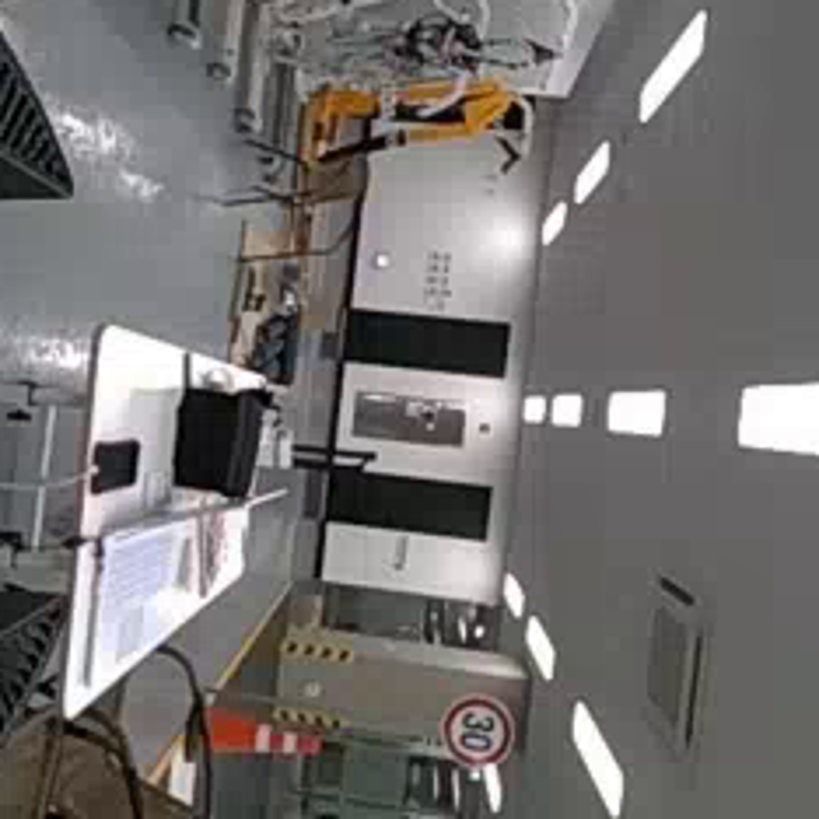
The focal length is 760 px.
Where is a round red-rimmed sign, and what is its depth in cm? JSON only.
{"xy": [477, 722], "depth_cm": 474.4}
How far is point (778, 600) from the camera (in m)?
2.991
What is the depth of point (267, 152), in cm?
477.3
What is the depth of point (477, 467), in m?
8.188
